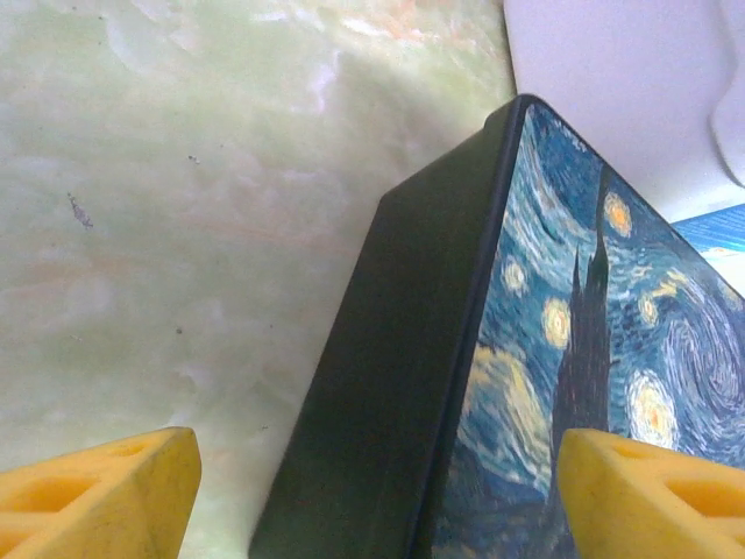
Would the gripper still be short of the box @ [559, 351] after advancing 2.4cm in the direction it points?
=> Yes.
